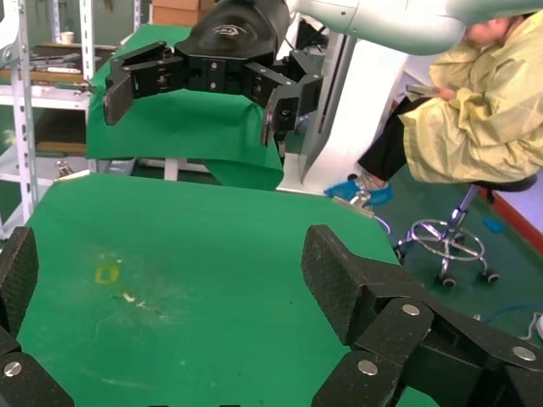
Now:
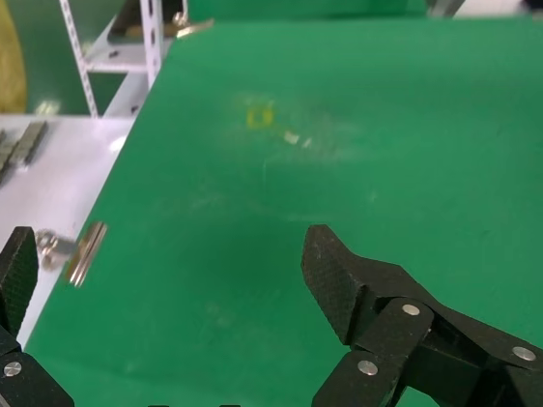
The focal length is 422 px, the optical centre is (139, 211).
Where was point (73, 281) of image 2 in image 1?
out of view
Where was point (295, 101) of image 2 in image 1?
[140, 260]
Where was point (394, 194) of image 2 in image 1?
[200, 361]
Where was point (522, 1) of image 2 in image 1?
[357, 162]
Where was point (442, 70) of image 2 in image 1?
[261, 240]
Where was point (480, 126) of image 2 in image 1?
[279, 296]
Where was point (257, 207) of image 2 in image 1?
[82, 369]
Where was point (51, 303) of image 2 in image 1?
out of view
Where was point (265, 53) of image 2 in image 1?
[126, 208]
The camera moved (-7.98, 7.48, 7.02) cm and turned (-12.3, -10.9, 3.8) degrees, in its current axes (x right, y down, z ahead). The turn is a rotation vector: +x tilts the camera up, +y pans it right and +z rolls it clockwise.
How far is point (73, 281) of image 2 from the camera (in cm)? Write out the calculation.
In image 1: out of view, so can't triangulate
Depth ~ 37.2 cm
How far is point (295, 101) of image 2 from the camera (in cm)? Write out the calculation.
In image 1: (140, 260)
Lens distortion: small
Without the rotation = (140, 260) rotated by (12.3, 10.9, -3.8) degrees = (222, 166)
Disparity in x = 222 - 295 = -73 px
Pixels from centre = 222 - 139 = 83 px
Depth = (focal length * move right - pixels from centre * move ahead) / disparity = (422 * (-7.98) - 83 * 7.02) / (-73) = (-3367.56 - 582.66) / (-73) = -3950.22 / (-73) = 54.1 cm
